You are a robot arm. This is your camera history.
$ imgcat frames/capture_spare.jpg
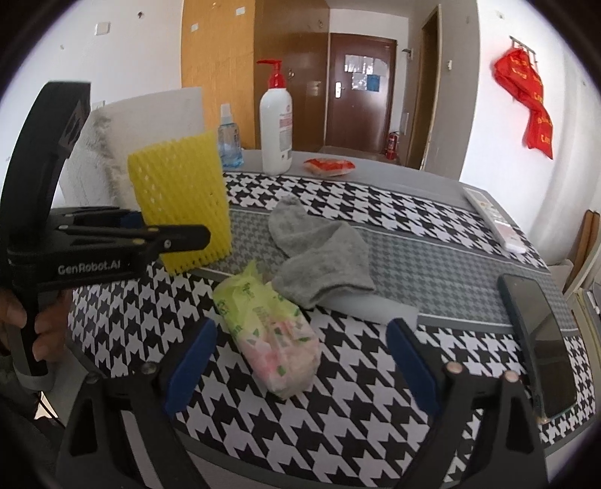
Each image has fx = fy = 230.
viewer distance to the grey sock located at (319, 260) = 15.7 cm.
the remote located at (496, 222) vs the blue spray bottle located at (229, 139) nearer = The remote.
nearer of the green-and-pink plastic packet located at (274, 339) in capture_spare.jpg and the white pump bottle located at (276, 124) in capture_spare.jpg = The green-and-pink plastic packet.
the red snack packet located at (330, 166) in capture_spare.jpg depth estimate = 34.5 cm.
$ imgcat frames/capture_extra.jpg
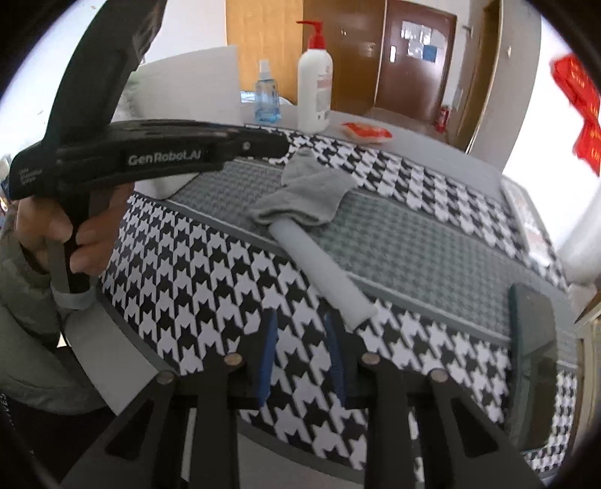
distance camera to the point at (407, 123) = 256.7 cm.
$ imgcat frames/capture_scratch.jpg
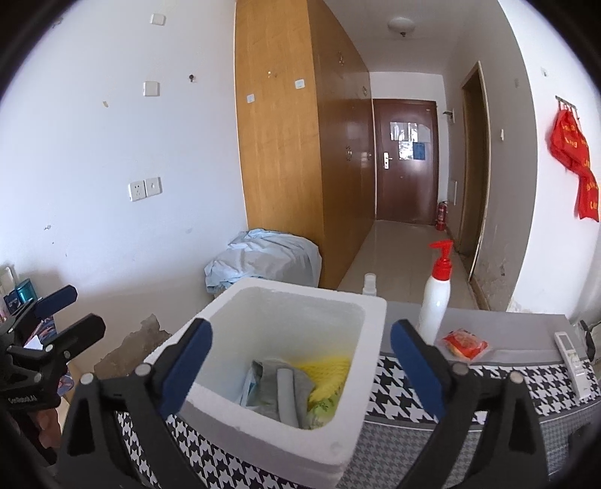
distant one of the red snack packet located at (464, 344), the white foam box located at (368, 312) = The red snack packet.
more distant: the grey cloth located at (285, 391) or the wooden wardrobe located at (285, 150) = The wooden wardrobe.
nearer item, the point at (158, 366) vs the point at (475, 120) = The point at (158, 366).
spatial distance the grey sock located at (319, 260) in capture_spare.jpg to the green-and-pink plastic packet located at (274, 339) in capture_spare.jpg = 6.5 cm.
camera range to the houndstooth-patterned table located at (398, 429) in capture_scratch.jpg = 21.4 cm.
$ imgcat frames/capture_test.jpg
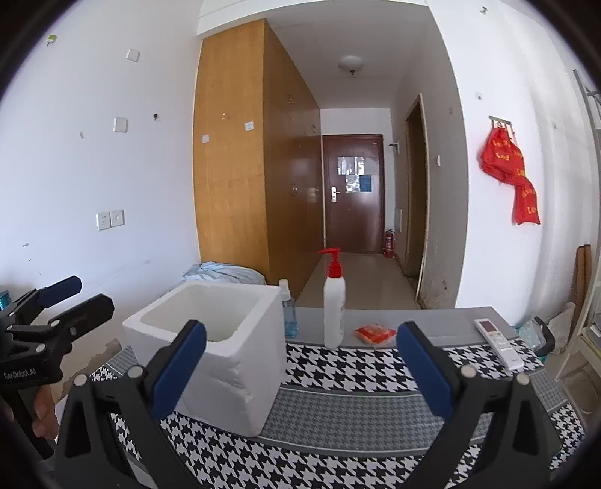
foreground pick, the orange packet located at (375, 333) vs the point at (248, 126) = The orange packet located at (375, 333).
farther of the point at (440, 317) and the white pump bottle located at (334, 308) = The point at (440, 317).
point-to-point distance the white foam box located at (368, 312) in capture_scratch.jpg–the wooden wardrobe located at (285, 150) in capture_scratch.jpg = 131.8 cm.
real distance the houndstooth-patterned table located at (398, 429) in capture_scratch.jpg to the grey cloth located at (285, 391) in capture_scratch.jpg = 16.0 cm.
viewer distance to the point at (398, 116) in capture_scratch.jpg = 285.4 cm.
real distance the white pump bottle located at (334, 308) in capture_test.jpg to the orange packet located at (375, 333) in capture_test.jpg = 11.1 cm.
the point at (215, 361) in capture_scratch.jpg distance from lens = 21.2 cm.
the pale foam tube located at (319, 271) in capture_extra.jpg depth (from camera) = 16.6 cm.
